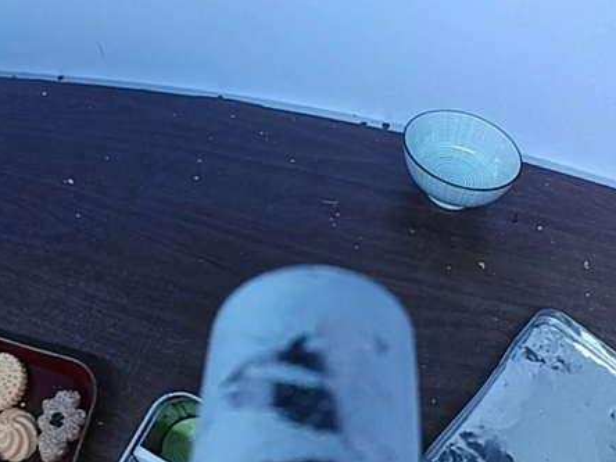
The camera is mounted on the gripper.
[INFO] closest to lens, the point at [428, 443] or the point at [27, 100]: point at [428, 443]
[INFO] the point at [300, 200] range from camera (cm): 44
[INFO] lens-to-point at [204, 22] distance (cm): 50
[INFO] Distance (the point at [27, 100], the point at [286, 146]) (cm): 38
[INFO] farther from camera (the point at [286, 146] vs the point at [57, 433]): point at [286, 146]
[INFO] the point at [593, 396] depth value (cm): 31
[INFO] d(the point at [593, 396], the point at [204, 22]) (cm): 54
